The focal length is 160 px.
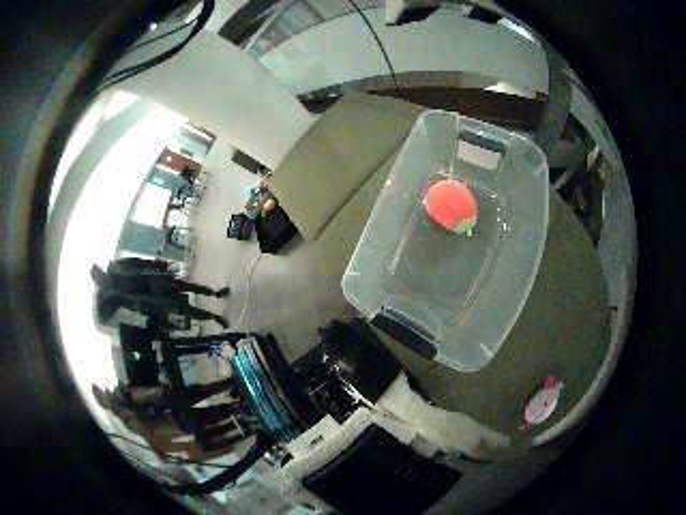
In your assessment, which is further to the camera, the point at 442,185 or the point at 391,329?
the point at 442,185

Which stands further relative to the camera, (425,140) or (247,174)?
(247,174)

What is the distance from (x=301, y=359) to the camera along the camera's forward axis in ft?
2.190

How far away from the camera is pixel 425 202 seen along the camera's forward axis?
1.136ft

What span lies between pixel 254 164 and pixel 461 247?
7.423 feet

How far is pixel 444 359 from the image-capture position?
0.194 meters

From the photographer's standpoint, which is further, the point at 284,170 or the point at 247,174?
the point at 247,174

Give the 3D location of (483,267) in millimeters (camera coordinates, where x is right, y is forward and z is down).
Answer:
(360, 320, 34)

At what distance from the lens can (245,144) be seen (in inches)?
33.16

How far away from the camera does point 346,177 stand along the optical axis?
0.582m

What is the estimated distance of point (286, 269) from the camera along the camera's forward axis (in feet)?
4.256

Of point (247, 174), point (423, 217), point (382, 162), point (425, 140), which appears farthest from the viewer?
point (247, 174)

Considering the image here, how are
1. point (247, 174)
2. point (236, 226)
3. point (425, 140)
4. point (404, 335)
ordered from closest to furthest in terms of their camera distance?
point (404, 335)
point (425, 140)
point (236, 226)
point (247, 174)

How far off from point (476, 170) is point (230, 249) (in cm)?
246.0

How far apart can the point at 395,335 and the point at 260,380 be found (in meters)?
0.287

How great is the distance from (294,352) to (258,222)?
1.237 meters

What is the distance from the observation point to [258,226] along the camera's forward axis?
1424mm

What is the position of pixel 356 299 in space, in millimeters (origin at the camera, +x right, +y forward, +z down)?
(29, 282, 82)

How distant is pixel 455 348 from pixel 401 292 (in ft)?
0.676

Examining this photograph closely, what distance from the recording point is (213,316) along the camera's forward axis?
1.591 meters

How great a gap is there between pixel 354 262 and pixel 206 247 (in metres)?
3.429

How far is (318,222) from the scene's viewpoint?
0.614m

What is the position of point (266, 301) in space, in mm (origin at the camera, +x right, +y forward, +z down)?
(-679, 1360, 437)
